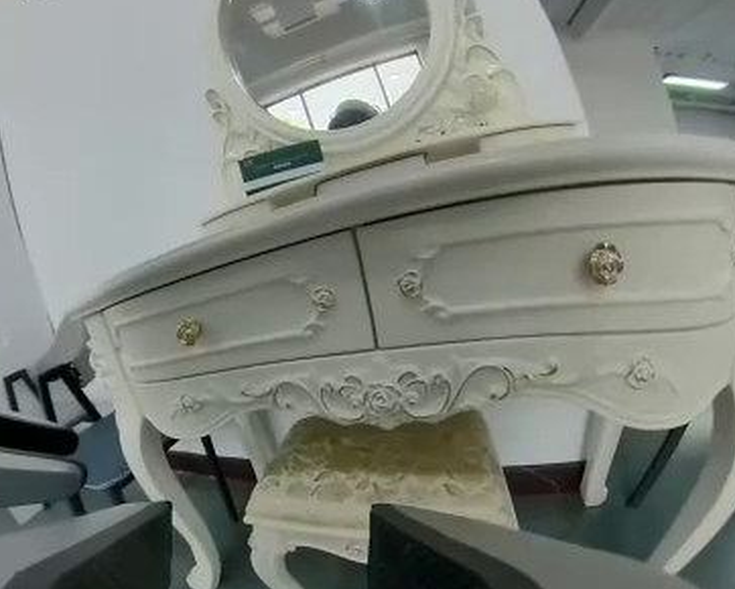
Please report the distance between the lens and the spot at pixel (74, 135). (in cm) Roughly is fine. approximately 68 cm
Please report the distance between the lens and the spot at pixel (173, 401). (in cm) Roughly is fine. approximately 33 cm
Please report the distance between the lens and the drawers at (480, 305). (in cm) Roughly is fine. approximately 27 cm
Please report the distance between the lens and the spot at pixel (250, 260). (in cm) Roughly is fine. approximately 29 cm
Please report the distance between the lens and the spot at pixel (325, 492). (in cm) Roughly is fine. approximately 33 cm
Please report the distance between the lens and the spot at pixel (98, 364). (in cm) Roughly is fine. approximately 36 cm
